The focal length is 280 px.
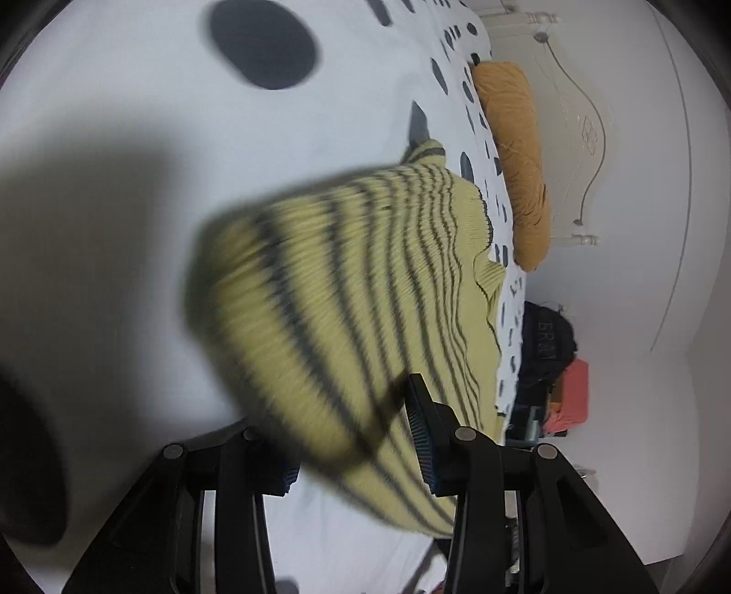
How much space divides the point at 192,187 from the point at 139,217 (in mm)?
19

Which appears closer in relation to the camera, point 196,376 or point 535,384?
point 196,376

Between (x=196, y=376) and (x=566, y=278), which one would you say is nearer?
(x=196, y=376)

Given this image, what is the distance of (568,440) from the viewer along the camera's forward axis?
1.525 meters

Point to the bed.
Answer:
(114, 92)

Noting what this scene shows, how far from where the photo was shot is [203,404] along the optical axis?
7.3cm

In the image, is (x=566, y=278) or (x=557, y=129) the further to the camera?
(x=566, y=278)

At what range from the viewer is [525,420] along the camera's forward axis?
4.941ft

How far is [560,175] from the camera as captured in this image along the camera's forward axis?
1323 millimetres

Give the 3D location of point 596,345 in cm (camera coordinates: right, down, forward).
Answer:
(216.7, 36.2, 188.9)

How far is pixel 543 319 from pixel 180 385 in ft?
6.776

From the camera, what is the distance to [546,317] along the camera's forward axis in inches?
65.12

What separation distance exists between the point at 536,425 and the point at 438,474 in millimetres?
1922

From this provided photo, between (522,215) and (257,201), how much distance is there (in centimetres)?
110.6

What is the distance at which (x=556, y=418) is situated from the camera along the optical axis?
57.66 inches

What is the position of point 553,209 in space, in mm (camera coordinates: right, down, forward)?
(1310, -666, 1504)

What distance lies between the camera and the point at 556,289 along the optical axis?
1874mm

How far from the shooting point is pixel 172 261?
6.4cm
